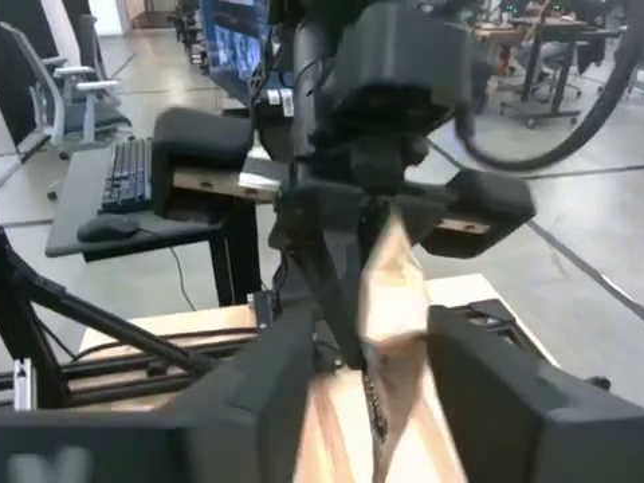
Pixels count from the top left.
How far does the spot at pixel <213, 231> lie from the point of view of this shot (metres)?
0.982 m
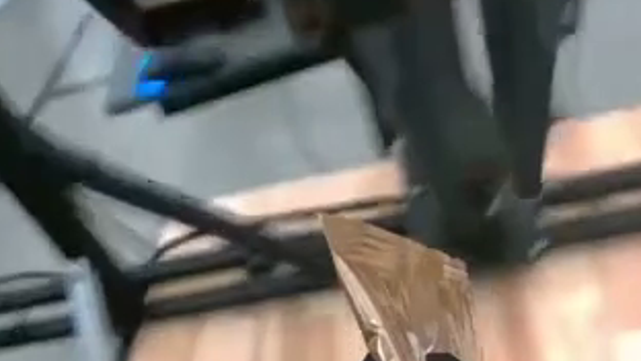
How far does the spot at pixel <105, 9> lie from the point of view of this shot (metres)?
0.184 m
